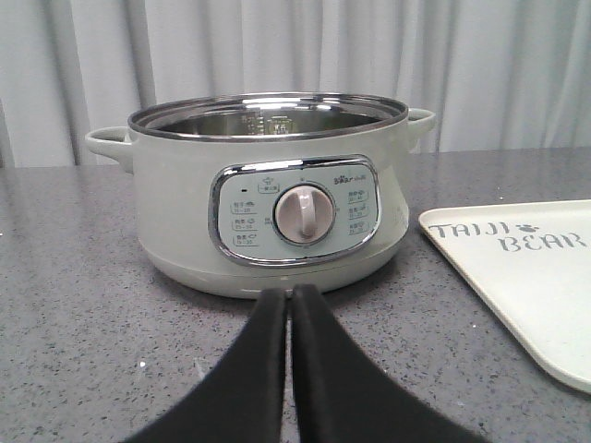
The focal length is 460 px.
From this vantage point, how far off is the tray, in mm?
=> 412 millimeters
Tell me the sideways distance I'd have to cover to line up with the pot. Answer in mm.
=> 10 millimeters left
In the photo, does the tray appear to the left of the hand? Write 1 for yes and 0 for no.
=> 0
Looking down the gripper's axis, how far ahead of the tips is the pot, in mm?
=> 178 millimeters
